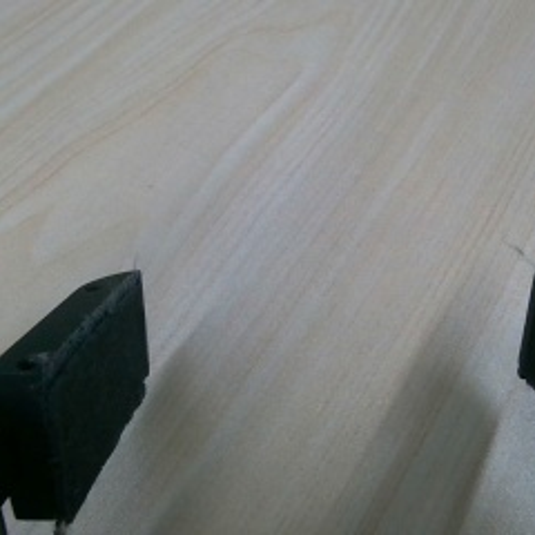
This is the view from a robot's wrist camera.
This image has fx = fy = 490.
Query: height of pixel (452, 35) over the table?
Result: Its height is 0.00 metres.
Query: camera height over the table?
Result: The camera is at 0.11 metres.
